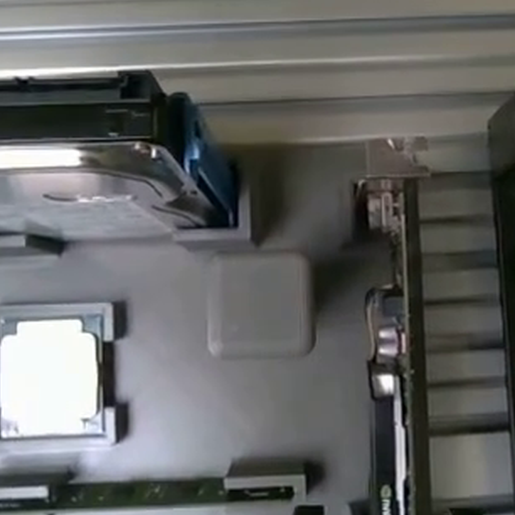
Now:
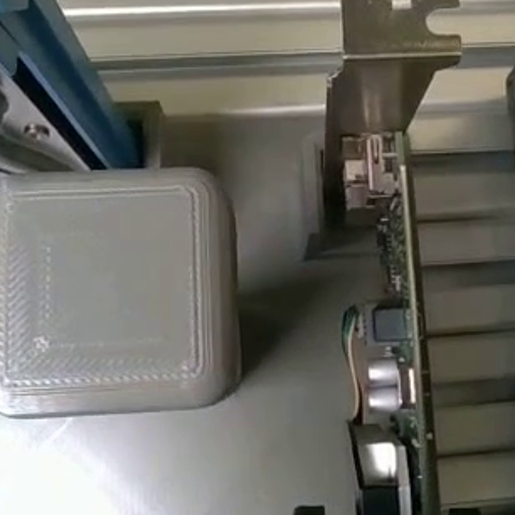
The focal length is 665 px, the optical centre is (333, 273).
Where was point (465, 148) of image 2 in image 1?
[457, 170]
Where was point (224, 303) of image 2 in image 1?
[311, 312]
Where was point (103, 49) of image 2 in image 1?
[200, 93]
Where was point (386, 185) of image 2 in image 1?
[393, 223]
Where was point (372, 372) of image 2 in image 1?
[381, 333]
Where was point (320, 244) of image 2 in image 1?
[352, 242]
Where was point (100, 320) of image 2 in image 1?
[259, 319]
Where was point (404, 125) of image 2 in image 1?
[404, 190]
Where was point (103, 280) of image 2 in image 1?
[261, 302]
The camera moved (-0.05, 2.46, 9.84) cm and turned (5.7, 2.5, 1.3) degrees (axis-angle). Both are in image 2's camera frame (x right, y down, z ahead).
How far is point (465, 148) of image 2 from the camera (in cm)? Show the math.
In image 1: (457, 170)
Lens distortion: small
Without the rotation = (457, 170) rotated by (-5.7, -2.5, -1.3) degrees = (424, 235)
Parallax in y = 235 - 148 = 87 px
Pixels from centre = 235 - 273 = -38 px
Depth = (focal length * move down - pixels from centre * move ahead) / parallax = (665 * 2.46 - (-38) * 9.84) / 87 = (1635.9 - (-373.92)) / 87 = 2009.82 / 87 = 23.1 cm
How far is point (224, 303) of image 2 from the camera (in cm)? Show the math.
In image 1: (311, 312)
Lens distortion: small
Without the rotation = (311, 312) rotated by (-5.7, -2.5, -1.3) degrees = (283, 380)
Parallax in y = 380 - 303 = 77 px
Pixels from centre = 380 - 273 = 107 px
Depth = (focal length * move down - pixels from centre * move ahead) / parallax = (665 * 2.46 - 107 * 9.84) / 77 = (1635.9 - 1052.88) / 77 = 583.02 / 77 = 7.6 cm
